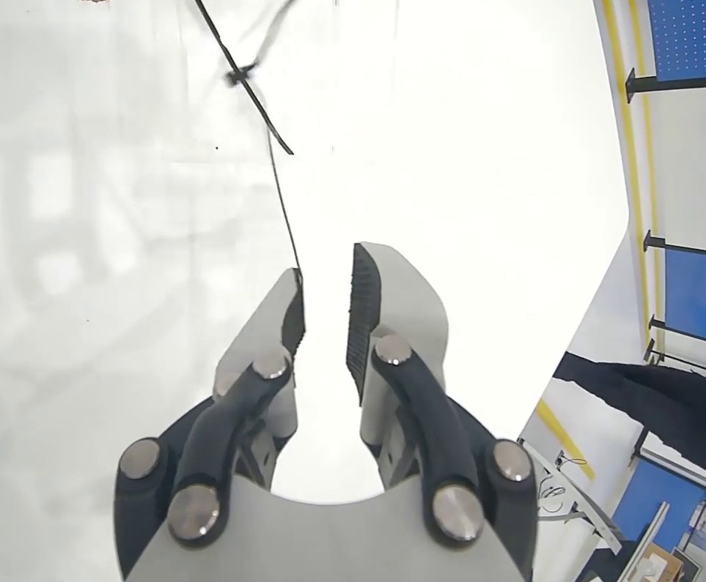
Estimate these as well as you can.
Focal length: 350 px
Operator: Need depth of pixel x=594, y=43 from the camera. (Unit: cm)
Robot: 32.8 centimetres
Operator: Which is closest to the camera between pixel x=418, y=232 and pixel x=116, y=189?
Robot: Pixel x=116, y=189
Operator: What's the spatial distance between pixel x=594, y=43 and pixel x=97, y=0? (Unit: cm)
Robot: 43.1 centimetres
Operator: Would you say pixel x=613, y=339 is behind pixel x=97, y=0, depth-wise, from the camera's view? Write 1 for yes and 0 for no.
Robot: 1
Operator: Pixel x=144, y=452 and pixel x=23, y=7: which of them is farther from the lens?
Robot: Pixel x=23, y=7
